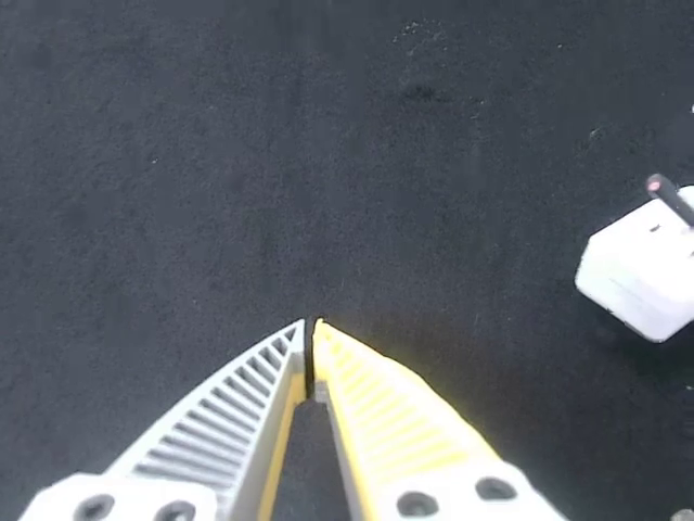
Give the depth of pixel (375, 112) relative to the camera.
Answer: 179 millimeters.
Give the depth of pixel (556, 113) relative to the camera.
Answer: 178 millimeters.
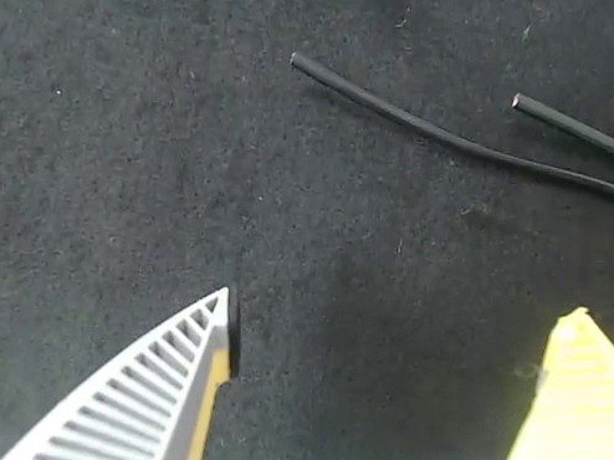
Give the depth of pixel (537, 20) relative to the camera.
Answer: 192 millimeters.
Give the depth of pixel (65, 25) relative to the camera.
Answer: 187 millimeters.
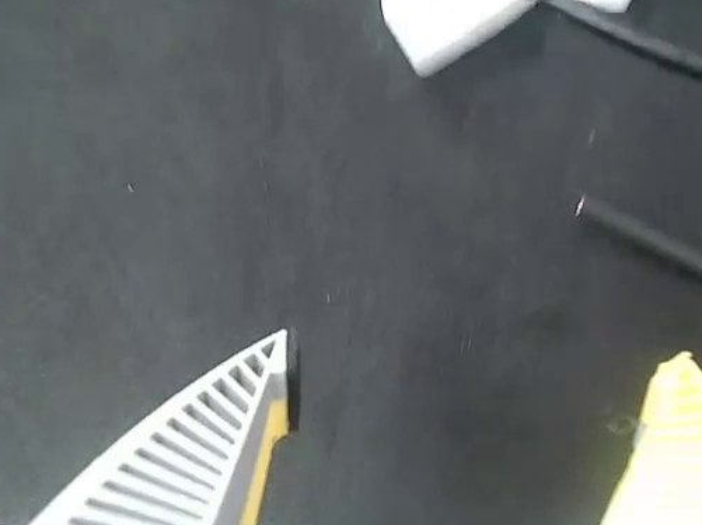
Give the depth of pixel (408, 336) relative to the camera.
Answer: 200 millimeters.
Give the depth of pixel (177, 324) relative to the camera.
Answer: 200 millimeters.
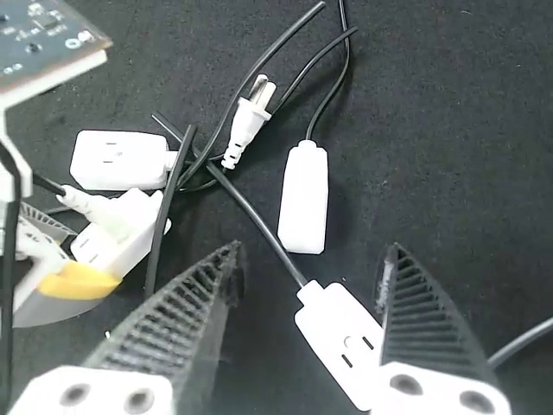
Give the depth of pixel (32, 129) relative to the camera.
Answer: 262 millimeters.
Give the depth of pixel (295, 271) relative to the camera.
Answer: 196 millimeters.
